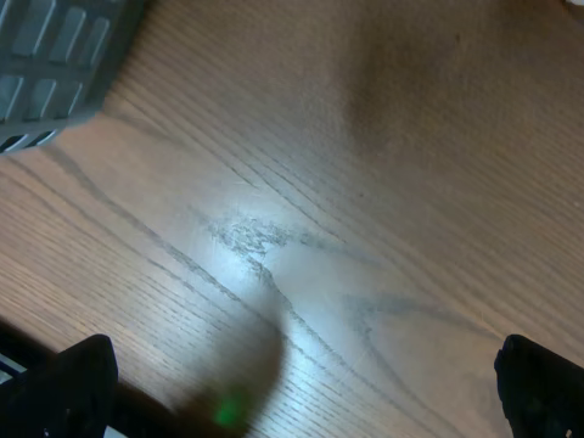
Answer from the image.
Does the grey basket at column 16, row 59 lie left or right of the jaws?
The grey basket? left.
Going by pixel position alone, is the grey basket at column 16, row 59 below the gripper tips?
No.
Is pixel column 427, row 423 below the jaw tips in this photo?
Yes.
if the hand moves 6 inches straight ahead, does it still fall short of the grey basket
No.
